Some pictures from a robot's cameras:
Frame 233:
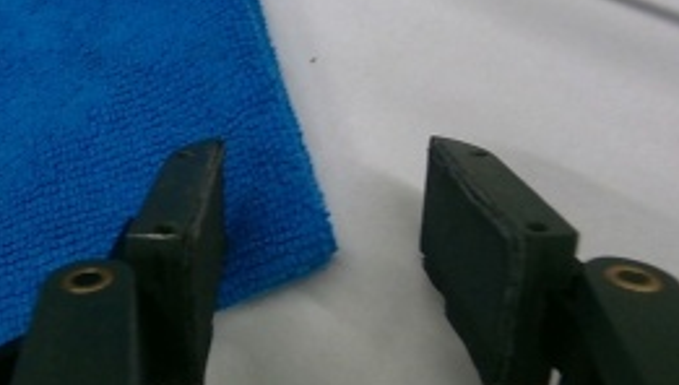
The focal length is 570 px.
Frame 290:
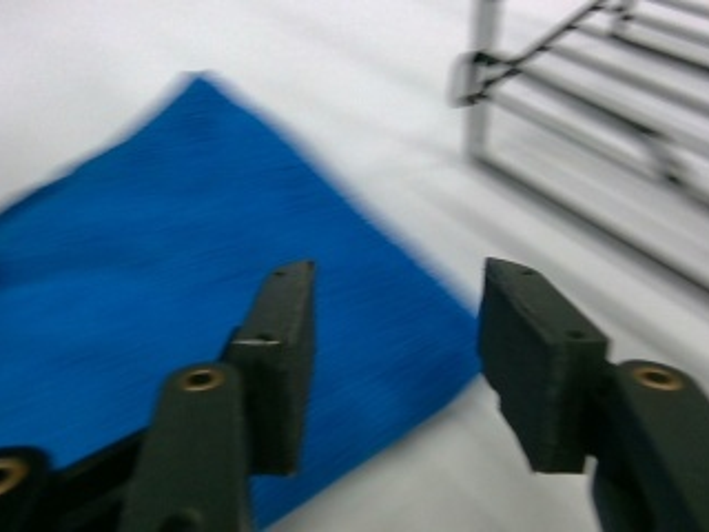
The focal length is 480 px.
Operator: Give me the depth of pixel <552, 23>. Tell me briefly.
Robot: That's 9.5 in.
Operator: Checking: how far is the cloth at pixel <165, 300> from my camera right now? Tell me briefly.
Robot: 6.6 in.
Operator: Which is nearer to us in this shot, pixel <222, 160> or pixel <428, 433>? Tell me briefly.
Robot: Pixel <428, 433>, I think.
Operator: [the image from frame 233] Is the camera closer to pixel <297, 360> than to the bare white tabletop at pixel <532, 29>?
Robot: Yep.
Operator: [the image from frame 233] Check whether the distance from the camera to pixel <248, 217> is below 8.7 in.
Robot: Yep.
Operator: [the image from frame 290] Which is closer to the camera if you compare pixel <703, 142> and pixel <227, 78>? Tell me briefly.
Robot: Pixel <703, 142>.
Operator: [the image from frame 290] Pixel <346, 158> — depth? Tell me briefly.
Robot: That's 8.0 in.
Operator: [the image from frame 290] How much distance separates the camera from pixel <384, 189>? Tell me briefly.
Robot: The depth is 7.5 in.
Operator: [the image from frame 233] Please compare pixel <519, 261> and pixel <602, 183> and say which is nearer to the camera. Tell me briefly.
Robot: The closer one is pixel <519, 261>.
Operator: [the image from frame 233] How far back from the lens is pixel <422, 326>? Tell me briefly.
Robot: Roughly 4.5 in from the viewpoint.
